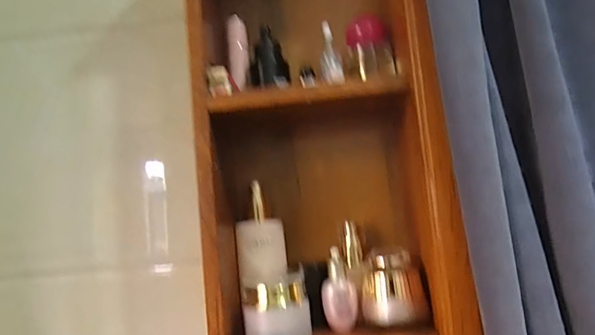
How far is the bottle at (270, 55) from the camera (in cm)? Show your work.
Endpoints: (268, 25), (270, 86)
Real span ~ 6.7 cm
Span in the image = sqrt((270 - 268)**2 + (86 - 25)**2) = 61 px
Focal length ~ 420 px
Distance from the camera = focal length * real span / span in the image = 420 * 6.7 / 61 = 46.1 cm
